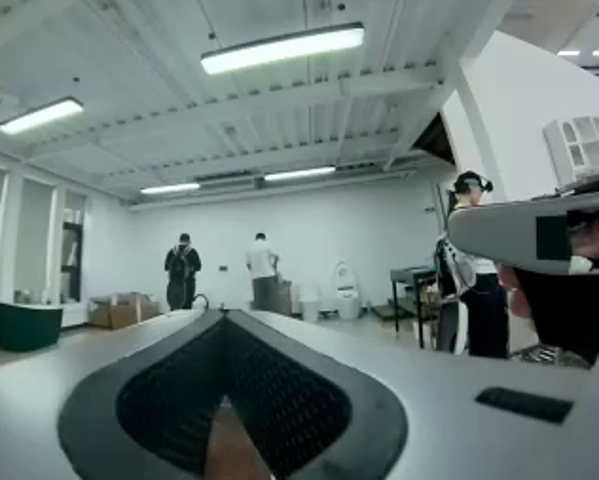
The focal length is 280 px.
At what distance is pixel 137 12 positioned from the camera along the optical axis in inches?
51.89

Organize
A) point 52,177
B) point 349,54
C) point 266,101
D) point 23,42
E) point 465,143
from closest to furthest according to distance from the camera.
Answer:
point 23,42
point 349,54
point 266,101
point 465,143
point 52,177

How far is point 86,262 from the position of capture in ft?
14.697

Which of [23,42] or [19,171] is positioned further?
[19,171]

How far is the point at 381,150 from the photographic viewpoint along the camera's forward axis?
5.012m

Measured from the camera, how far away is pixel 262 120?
344.5 centimetres

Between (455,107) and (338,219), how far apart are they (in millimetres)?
3227

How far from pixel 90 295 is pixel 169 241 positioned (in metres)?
2.007

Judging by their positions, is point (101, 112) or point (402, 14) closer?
point (402, 14)

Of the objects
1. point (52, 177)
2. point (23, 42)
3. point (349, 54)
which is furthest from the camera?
point (52, 177)

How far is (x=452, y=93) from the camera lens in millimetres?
3084

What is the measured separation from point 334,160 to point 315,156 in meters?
0.467

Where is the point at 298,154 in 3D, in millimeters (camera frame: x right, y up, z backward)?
(16, 1350, -4493)

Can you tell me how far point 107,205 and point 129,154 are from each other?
1.937m

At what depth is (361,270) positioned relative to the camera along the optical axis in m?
5.922

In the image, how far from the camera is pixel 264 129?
3740mm

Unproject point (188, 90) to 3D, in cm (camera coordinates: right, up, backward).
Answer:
(-108.0, 149.6, -244.8)

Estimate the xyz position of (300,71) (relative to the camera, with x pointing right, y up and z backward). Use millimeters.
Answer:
(75, 1614, -2489)

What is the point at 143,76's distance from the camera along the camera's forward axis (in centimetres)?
204.8

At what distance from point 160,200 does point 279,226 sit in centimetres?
263.6

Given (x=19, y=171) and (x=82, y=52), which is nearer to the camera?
(x=82, y=52)

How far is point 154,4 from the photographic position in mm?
1317

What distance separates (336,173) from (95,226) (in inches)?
195.20
